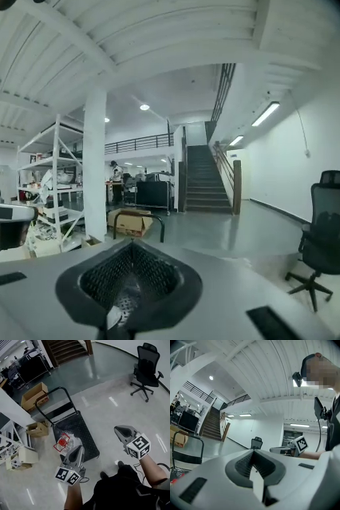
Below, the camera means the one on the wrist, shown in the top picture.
The photo places the cart handle at (x=137, y=214) at a depth of 102cm.
Of the surface at (x=210, y=252) and the surface at (x=145, y=105), the more distant from the viewpoint is the surface at (x=145, y=105).
The camera is separated from the surface at (x=195, y=166) by 519cm.
The z-distance from the camera to the surface at (x=31, y=117) is 170cm.
The range from the camera to the surface at (x=229, y=215) is 281cm.
Along the optical axis, the surface at (x=143, y=129) lies beyond the surface at (x=65, y=143) by 634cm.
